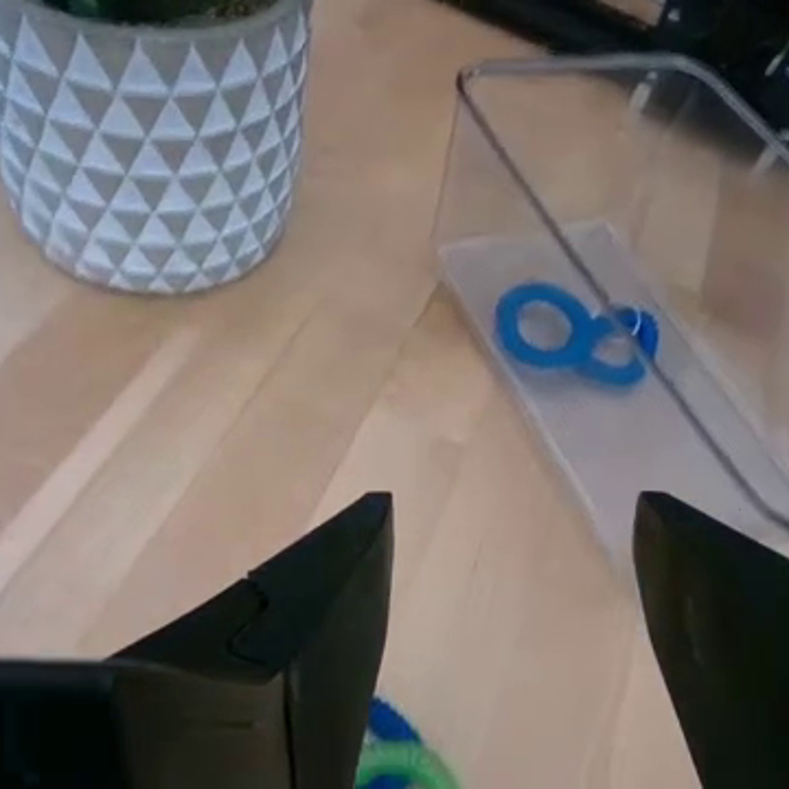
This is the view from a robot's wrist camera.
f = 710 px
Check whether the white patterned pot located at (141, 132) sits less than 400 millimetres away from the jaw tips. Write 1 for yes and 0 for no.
1
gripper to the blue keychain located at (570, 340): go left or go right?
Right
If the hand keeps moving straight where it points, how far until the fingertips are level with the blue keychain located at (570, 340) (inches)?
About 10 inches
